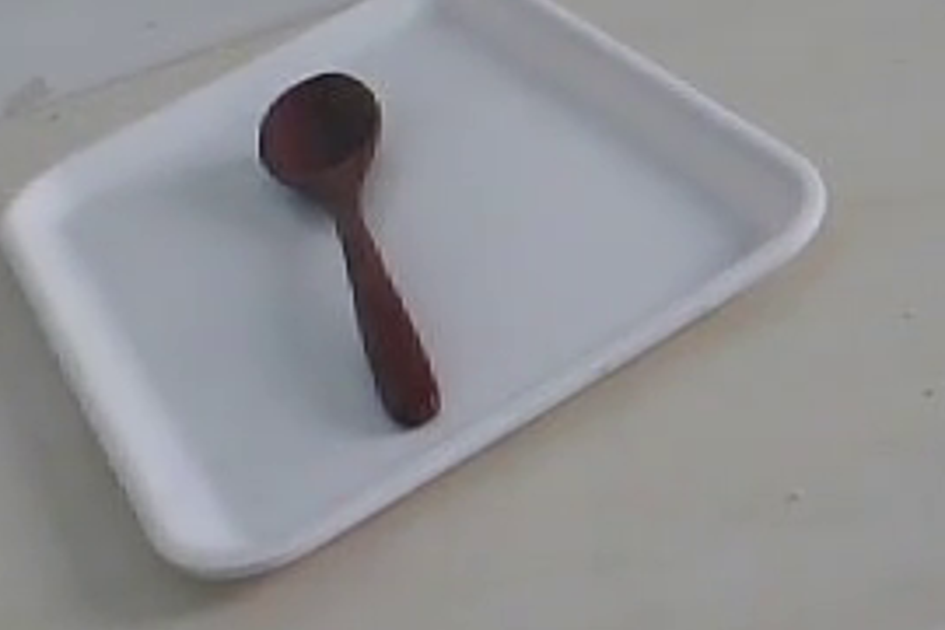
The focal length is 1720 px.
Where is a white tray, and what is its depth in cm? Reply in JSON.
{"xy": [565, 204], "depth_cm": 50.9}
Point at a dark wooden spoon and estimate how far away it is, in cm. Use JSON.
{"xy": [327, 124], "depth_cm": 56.3}
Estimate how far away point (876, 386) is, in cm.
40.9
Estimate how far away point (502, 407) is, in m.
0.434
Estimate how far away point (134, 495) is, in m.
0.448
